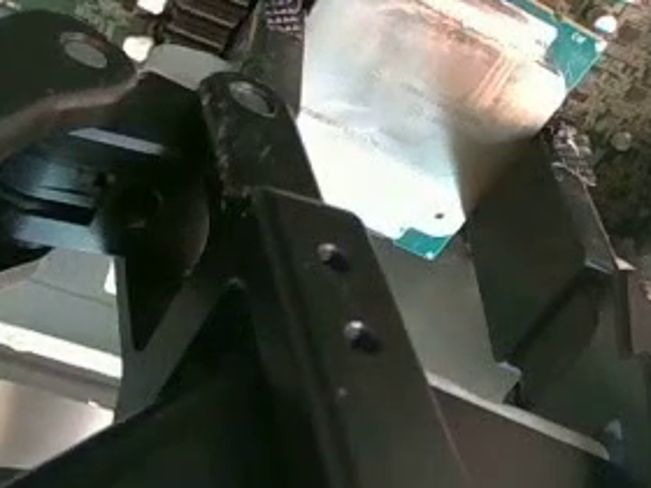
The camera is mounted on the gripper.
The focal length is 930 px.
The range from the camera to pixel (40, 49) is 4 inches.
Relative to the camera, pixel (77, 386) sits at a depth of 9 inches.
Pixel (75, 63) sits 4 inches from the camera.
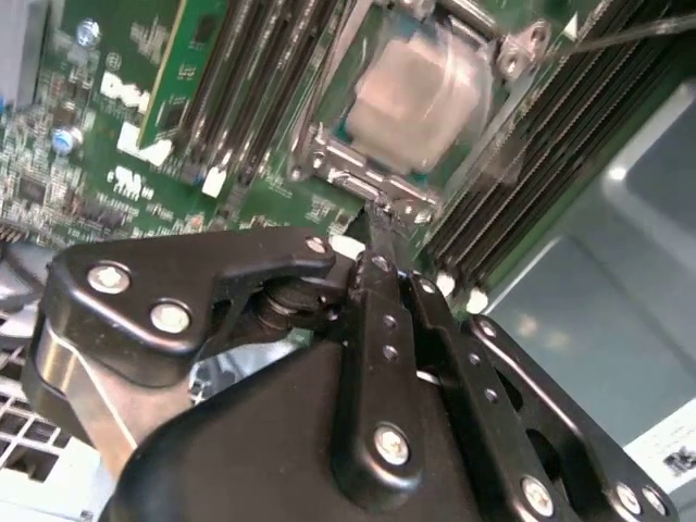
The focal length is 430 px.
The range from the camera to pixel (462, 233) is 8 inches.
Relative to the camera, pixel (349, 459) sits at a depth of 2 inches.
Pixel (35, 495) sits 7 inches from the camera.
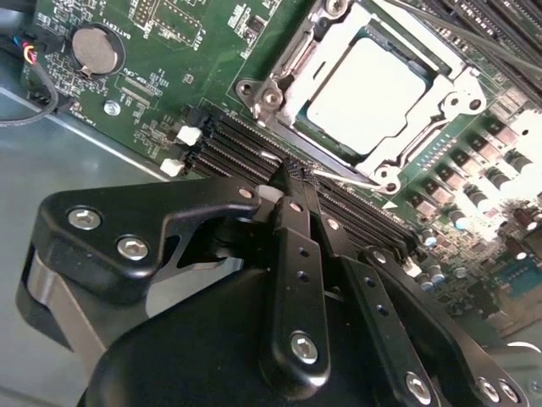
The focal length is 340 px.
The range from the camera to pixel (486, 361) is 3 inches.
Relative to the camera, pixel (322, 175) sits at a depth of 7 inches.
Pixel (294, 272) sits 3 inches from the camera.
